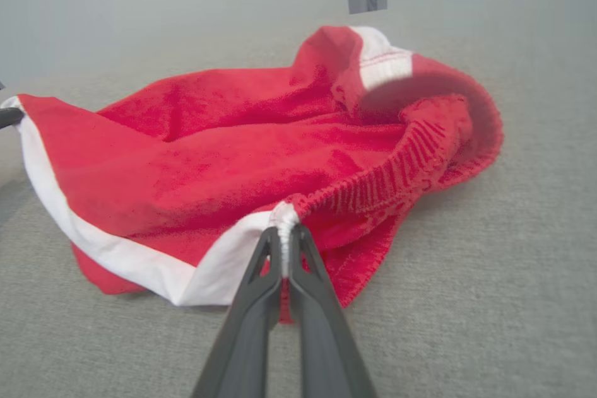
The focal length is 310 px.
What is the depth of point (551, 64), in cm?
19.6
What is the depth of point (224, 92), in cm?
20.2
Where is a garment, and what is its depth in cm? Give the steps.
Pixel: (231, 151)
Endpoints: (60, 227), (501, 129)
Apparent size = √((501 − 60)² + (227 − 129)²) = 452 px
Actual size ≈ 22.4 cm
Depth = focal length × actual size / apparent size = 310 × 22.4 / 452 = 15.4 cm
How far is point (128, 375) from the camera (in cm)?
14.6
